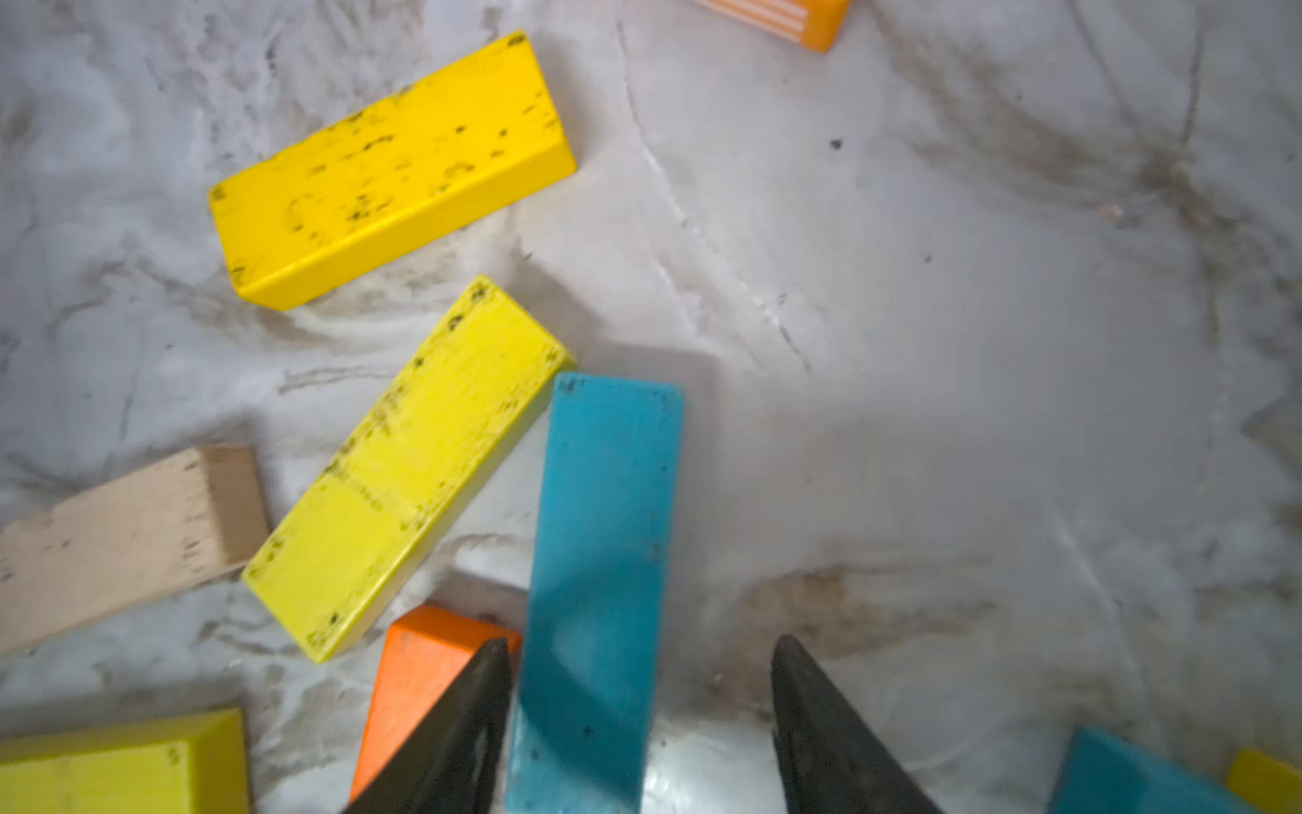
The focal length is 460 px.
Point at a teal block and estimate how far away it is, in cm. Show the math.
Location: (580, 730)
Edge pixels: (530, 591), (660, 606)
Size in the image = sqrt((660 - 530)^2 + (606 - 591)^2) = 131 px
Physical size ≈ 2.9 cm
Depth = focal length * physical size / size in the image = 460 * 2.9 / 131 = 10.2 cm
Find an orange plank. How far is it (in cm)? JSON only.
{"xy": [431, 642], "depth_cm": 10.2}
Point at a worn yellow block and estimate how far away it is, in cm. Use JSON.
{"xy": [160, 767], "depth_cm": 10.6}
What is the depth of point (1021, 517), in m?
0.103
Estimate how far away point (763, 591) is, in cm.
10.9
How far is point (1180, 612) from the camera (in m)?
0.099
